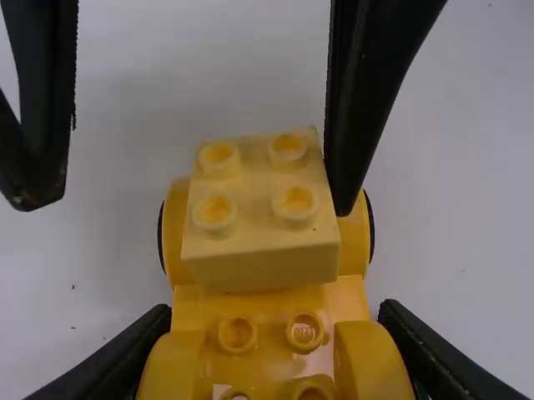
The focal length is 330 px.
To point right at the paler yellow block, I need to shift 3 mm left and 41 mm up.
